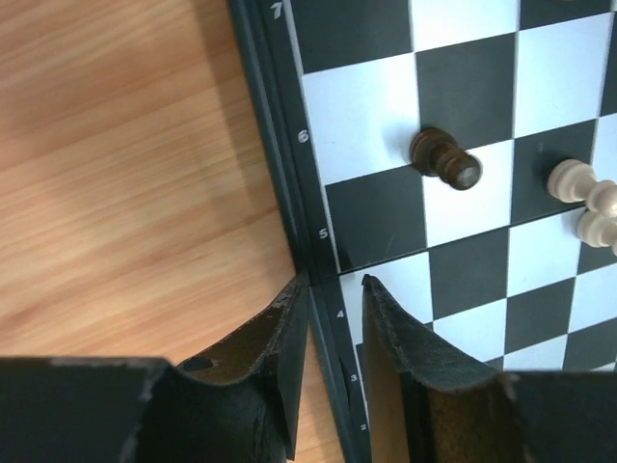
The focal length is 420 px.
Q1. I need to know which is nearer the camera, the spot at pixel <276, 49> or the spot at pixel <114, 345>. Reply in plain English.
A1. It looks like the spot at pixel <276, 49> is nearer.

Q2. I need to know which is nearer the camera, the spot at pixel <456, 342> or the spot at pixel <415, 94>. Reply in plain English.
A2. It looks like the spot at pixel <415, 94> is nearer.

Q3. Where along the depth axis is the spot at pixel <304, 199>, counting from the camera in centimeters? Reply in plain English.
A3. Somewhere near 14.6 cm.

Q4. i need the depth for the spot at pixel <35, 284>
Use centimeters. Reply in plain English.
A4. It's roughly 15.7 cm from the lens.

